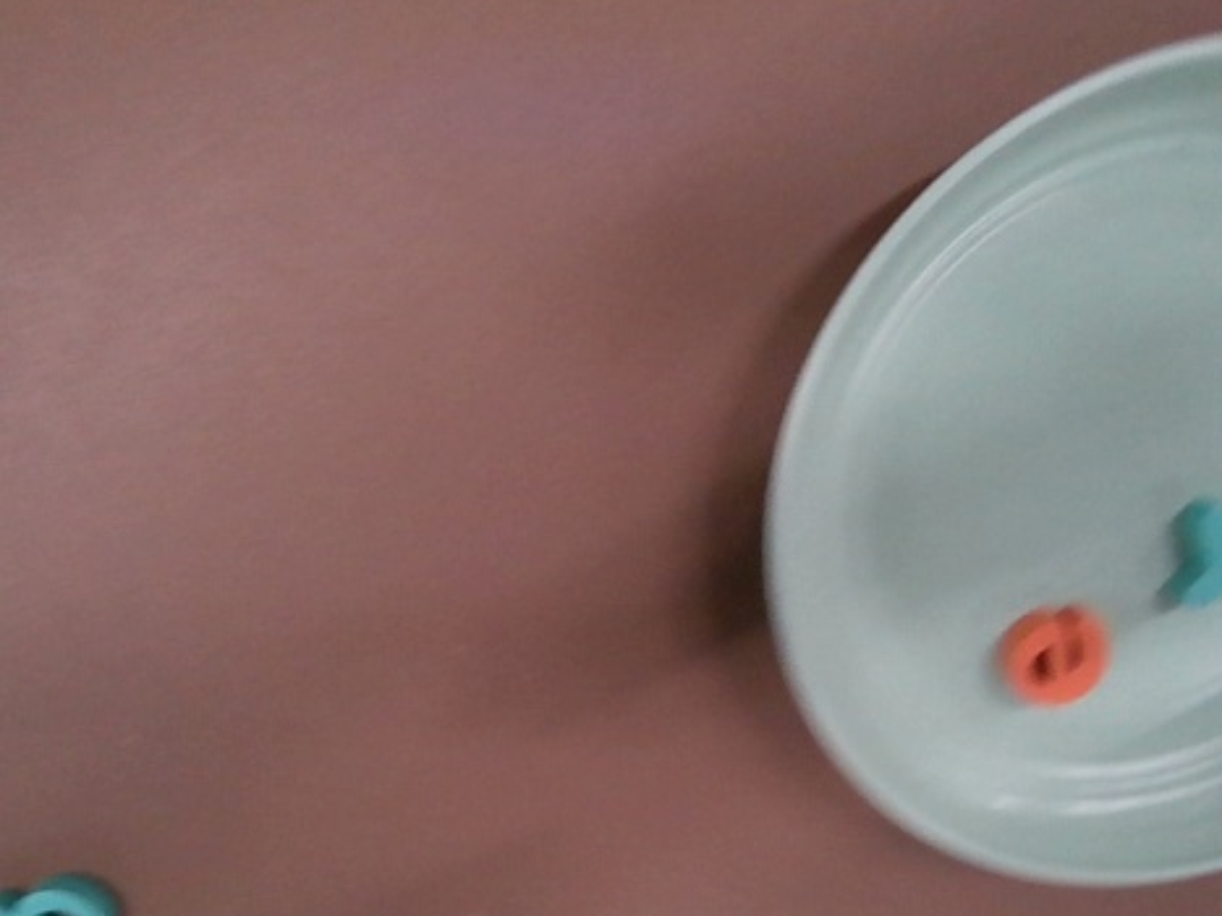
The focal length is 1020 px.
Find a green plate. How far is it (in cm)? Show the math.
Position in the image: (943, 365)
Edge pixels: (1114, 66), (1114, 885)
Apparent size = 885 - 66 = 819 px
Real size ≈ 19.7 cm
Distance from the camera = focal length * real size / apparent size = 1020 * 19.7 / 819 = 24.5 cm
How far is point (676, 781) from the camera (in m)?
0.280
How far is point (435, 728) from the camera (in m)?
0.271
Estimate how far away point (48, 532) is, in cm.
24.7
